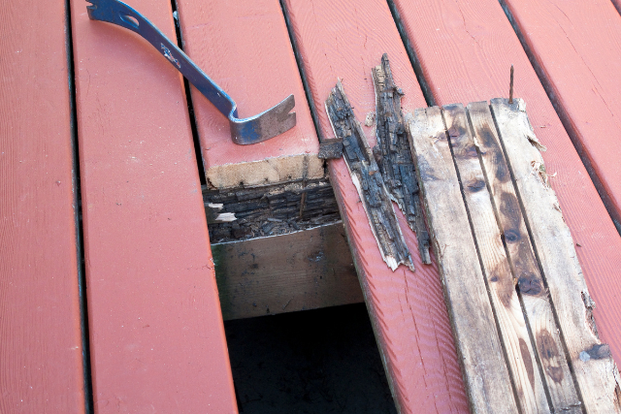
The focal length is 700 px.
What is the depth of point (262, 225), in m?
0.91
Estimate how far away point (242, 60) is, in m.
0.90
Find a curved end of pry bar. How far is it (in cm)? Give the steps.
Location: (263, 123)
Endpoints: (231, 135), (294, 112)
Apparent span = sqrt((294 - 231)**2 + (135 - 112)**2) = 67 px
Physical span ~ 7.8 cm
Depth = focal length * physical span / apparent span = 700 * 7.8 / 67 = 81.5 cm
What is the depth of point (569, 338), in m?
0.68
